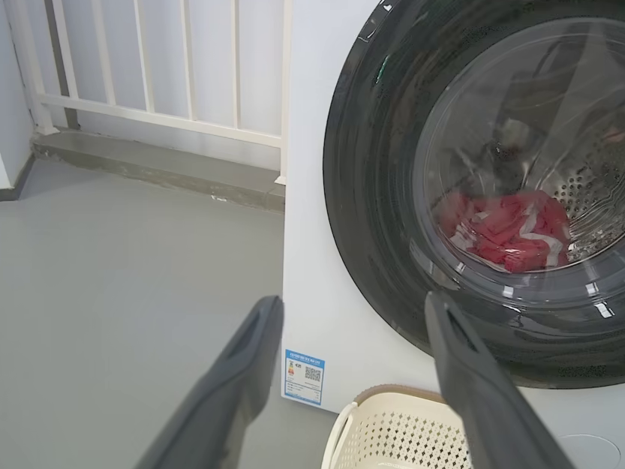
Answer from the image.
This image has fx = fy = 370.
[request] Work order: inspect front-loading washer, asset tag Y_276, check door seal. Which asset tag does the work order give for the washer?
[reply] The asset tag for the washer is Y_276.
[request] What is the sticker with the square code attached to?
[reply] The front of the white washing machine
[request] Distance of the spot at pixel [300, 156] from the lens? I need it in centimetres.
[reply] I'd say 41.3 cm.
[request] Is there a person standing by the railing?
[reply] No, nobody is there
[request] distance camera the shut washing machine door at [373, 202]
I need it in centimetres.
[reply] Estimated at 38.7 cm.
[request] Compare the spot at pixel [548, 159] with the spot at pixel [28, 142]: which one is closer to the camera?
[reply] The spot at pixel [548, 159] is the nearer one.
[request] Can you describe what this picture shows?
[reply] A gripper reaches toward a white front-loading washing machine with red fabric inside, with a cream basket below it and a grey floor and white railing to the left.
